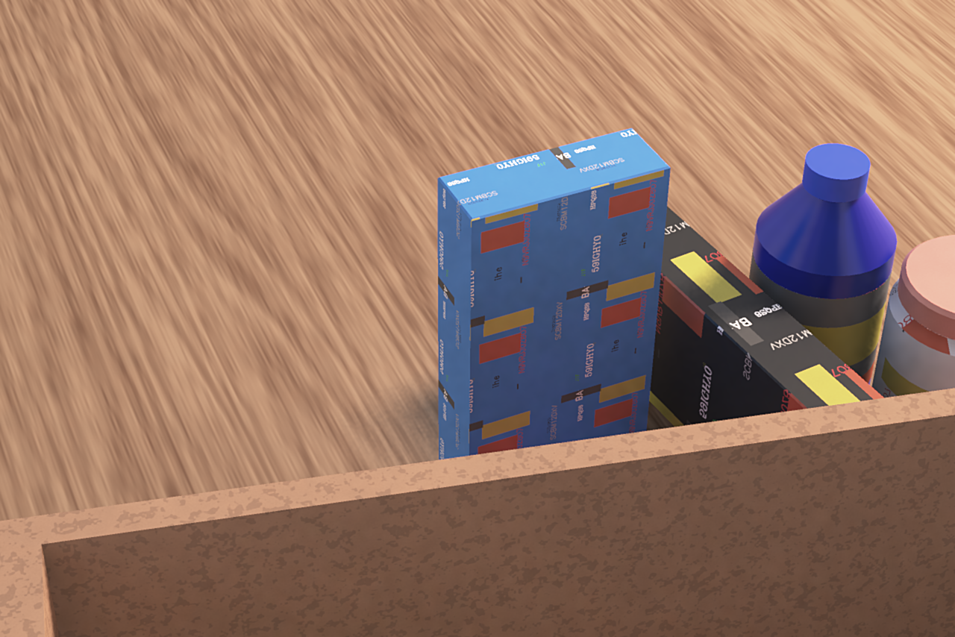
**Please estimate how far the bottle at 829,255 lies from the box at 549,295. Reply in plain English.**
Somewhere around 0.143 meters.

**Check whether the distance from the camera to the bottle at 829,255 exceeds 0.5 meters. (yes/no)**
Yes.

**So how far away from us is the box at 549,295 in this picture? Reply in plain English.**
That's 0.799 meters.

